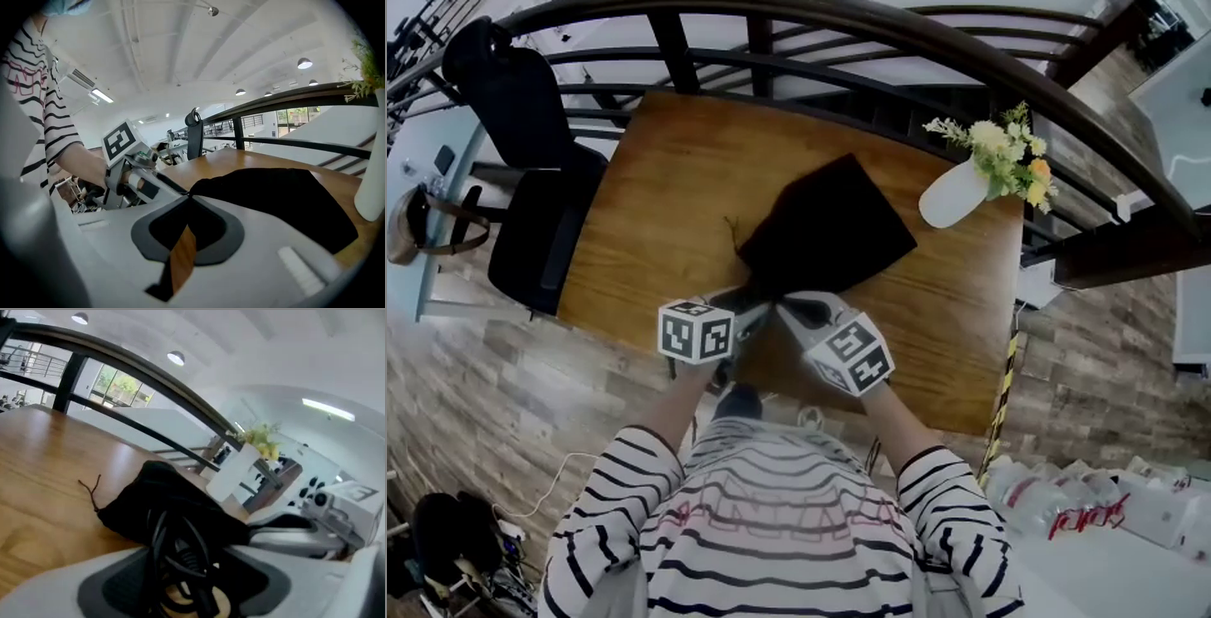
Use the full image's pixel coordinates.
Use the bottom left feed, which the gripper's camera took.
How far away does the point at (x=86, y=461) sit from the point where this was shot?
Around 8.9 in

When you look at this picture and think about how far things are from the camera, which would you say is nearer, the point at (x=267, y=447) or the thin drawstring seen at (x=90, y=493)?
The thin drawstring seen at (x=90, y=493)

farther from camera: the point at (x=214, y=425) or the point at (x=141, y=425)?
The point at (x=214, y=425)

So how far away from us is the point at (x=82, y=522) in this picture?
Around 4.8 in

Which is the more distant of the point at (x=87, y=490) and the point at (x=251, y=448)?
The point at (x=251, y=448)

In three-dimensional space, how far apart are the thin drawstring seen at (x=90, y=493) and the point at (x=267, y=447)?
Around 21.3 in

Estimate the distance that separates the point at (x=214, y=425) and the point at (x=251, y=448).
Around 9.8 in

